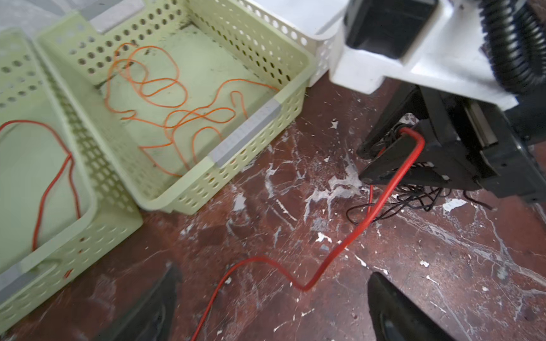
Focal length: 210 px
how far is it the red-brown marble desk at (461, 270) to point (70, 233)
As the crow flies, the red-brown marble desk at (461, 270) to point (70, 233) is 35.8 centimeters.
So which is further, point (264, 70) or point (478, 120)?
From the camera's viewpoint, the farther of point (264, 70) and point (478, 120) is point (264, 70).
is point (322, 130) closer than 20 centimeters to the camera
no
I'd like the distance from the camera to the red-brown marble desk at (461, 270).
Relative to the camera, the red-brown marble desk at (461, 270) sits at a depth of 21.8 centimeters.
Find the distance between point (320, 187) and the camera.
Measured from the camera, point (320, 187) is 25.5 centimeters away.
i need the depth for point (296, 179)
The distance between the camera and point (296, 179) comes out to 26.1 centimeters.
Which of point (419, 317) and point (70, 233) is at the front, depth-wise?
In the comparison between point (419, 317) and point (70, 233), the closer to the camera is point (419, 317).
